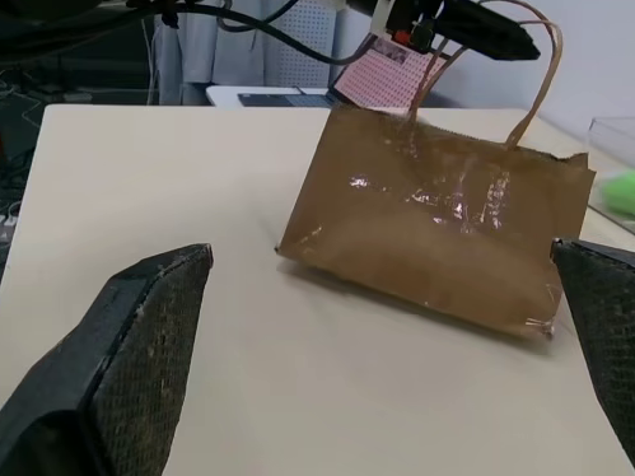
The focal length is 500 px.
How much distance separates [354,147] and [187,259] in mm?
292

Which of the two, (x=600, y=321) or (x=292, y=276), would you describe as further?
(x=292, y=276)

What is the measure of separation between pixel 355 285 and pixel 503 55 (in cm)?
19.2

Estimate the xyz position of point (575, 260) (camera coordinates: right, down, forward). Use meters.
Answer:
(0.049, 0.004, 0.094)

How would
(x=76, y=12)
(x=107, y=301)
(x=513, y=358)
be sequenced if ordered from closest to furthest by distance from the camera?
(x=107, y=301)
(x=76, y=12)
(x=513, y=358)

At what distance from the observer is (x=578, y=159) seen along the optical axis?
34.5 centimetres

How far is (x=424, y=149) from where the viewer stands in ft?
1.190

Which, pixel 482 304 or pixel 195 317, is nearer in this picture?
pixel 195 317

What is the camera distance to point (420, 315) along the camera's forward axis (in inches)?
14.35

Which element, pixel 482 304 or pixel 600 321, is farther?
pixel 482 304

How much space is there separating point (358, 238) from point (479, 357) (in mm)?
114

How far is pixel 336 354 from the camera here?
1.067 ft

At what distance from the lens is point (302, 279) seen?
388 millimetres

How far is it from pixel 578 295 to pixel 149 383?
0.248ft

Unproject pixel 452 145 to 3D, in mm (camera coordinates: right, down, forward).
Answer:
(97, -66, 358)

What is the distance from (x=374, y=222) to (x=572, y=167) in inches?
5.59

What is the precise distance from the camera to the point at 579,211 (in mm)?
345

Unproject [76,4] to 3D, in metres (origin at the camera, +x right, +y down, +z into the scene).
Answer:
(-0.114, -0.111, 0.236)

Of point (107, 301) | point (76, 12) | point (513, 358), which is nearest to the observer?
point (107, 301)

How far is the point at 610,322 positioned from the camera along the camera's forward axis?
81 millimetres

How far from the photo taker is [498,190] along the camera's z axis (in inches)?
13.94

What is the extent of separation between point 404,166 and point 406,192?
2.0cm

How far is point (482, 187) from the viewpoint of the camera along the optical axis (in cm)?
35.6
